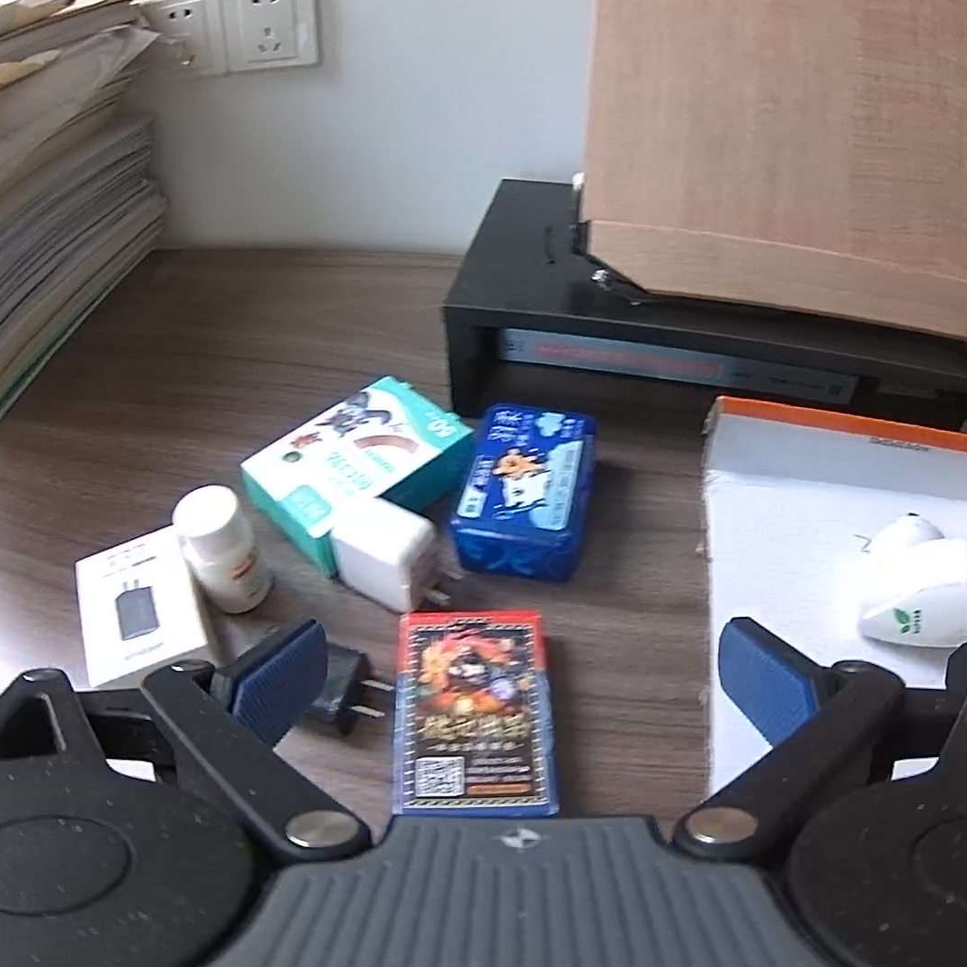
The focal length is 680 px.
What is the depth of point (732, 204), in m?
0.340
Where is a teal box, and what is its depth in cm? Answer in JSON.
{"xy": [389, 443], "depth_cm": 33.5}
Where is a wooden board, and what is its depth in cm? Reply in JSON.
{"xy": [843, 115], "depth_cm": 31.9}
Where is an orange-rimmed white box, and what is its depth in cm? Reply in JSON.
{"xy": [798, 484], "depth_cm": 35.9}
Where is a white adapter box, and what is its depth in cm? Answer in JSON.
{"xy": [142, 615], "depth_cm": 26.1}
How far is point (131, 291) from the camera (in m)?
0.515
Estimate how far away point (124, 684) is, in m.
0.242
